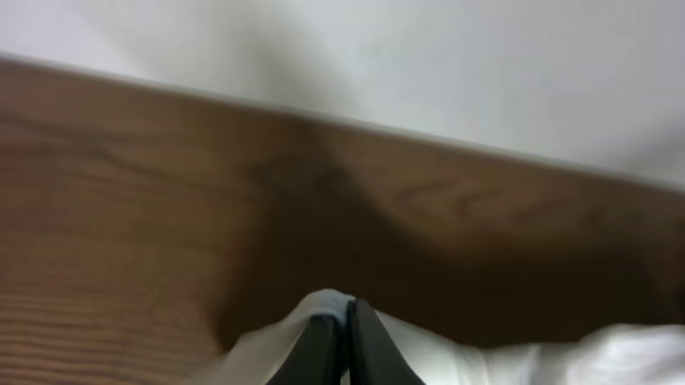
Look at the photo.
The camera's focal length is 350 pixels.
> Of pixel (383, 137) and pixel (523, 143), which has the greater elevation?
pixel (523, 143)
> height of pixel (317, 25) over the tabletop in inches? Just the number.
6.0
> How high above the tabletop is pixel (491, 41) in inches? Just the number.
7.3
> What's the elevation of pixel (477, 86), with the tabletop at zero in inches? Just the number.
4.8
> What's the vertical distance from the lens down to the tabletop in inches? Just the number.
16.5
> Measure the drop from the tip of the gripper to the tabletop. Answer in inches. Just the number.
12.7
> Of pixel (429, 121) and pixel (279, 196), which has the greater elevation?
pixel (429, 121)
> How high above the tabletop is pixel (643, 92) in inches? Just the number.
6.9
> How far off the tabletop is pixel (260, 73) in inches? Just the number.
2.5
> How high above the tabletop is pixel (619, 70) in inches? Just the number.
7.6
